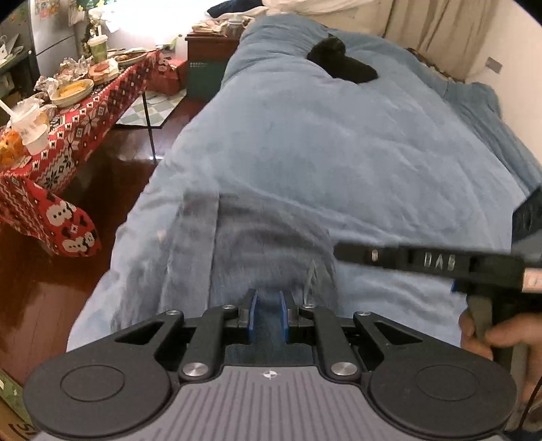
far object the spot at (x=221, y=409) vs the folded blue denim jeans at (x=251, y=251): The folded blue denim jeans at (x=251, y=251)
far object the light blue bed blanket at (x=339, y=146) vs the spot at (x=201, y=81): The spot at (x=201, y=81)
far object the spot at (x=306, y=173) vs the spot at (x=134, y=191): The spot at (x=134, y=191)
far object the spot at (x=83, y=240) vs the spot at (x=391, y=73): The spot at (x=391, y=73)
the spot at (x=227, y=50) depth estimate: 1.26 metres
measured distance the folded blue denim jeans at (x=251, y=251) to the light blue bed blanket at (x=339, y=146): 0.38 metres
